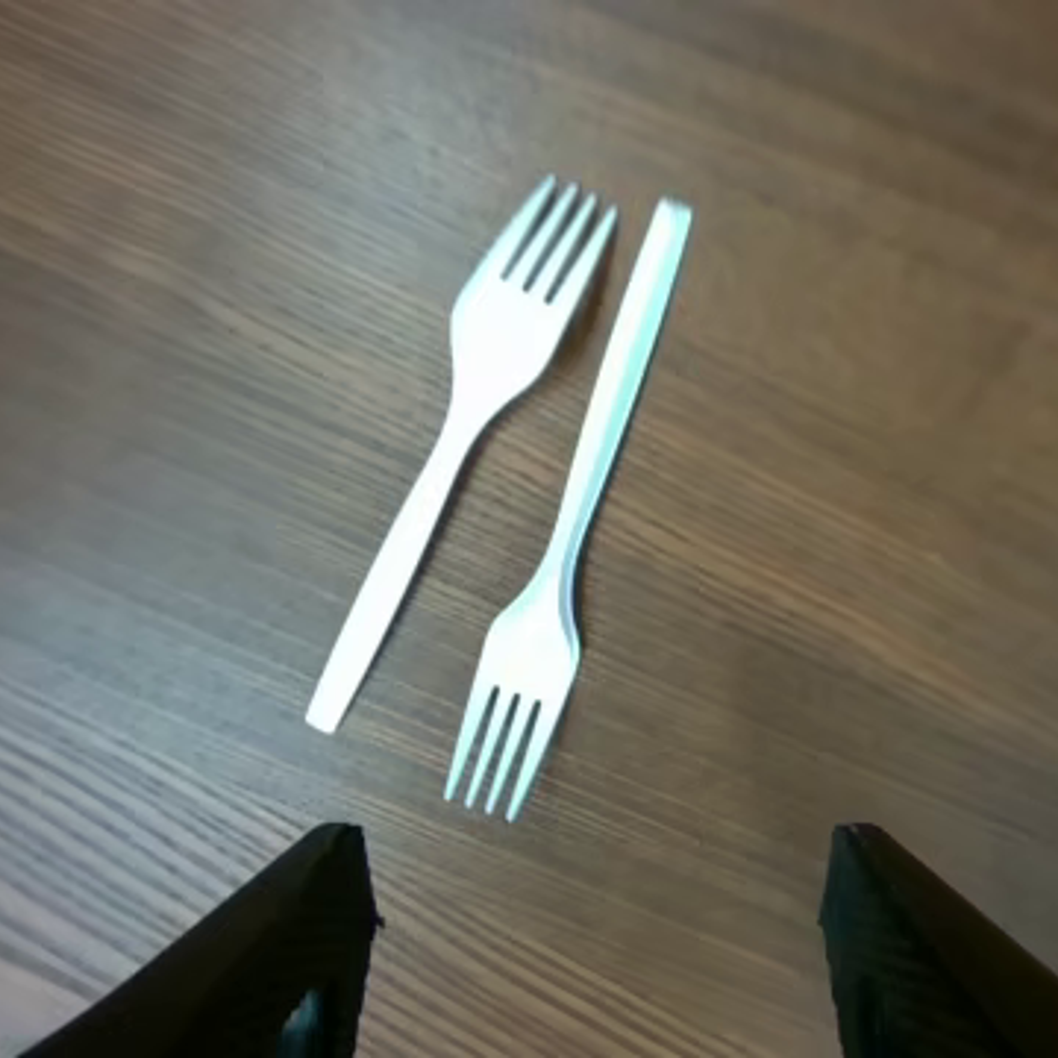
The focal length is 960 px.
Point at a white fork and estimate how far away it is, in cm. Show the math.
Pixel: (536, 274)
Edge pixels: (344, 622), (577, 194)
Size in the image = √((577 - 344)² + (622 - 194)²) = 487 px
Actual size ≈ 13.4 cm
Depth = focal length · actual size / size in the image = 960 · 13.4 / 487 = 26.4 cm
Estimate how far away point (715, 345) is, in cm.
25.3
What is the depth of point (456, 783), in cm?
28.0
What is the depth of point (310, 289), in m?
0.26
